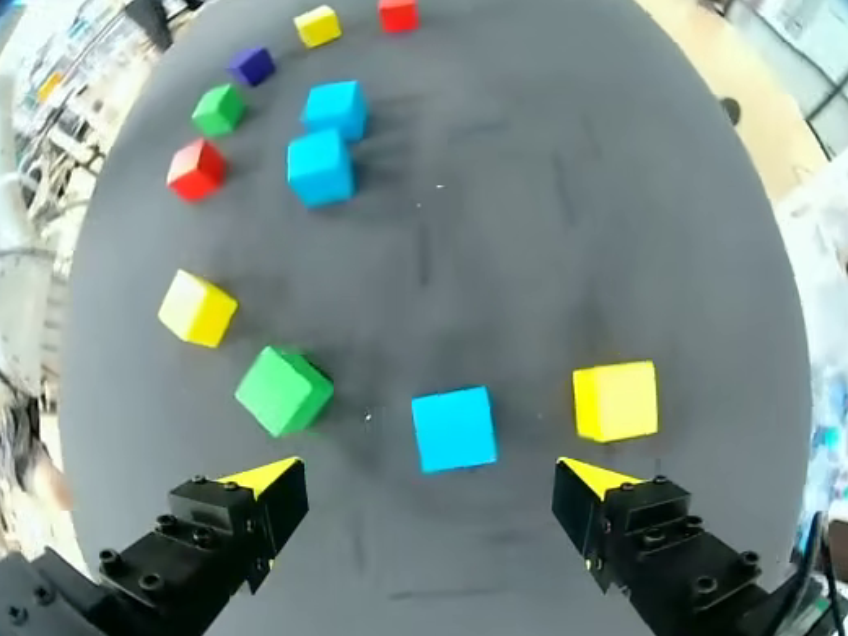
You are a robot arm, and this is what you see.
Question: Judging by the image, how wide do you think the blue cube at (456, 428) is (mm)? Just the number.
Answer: 31

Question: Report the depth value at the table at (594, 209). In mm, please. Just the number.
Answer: 174

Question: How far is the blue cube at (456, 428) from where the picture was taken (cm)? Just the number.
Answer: 13.0

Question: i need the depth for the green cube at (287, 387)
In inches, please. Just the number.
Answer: 5.3

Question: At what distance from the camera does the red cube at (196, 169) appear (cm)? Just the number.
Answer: 16.0

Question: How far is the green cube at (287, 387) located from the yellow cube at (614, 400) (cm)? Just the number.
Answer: 13.8

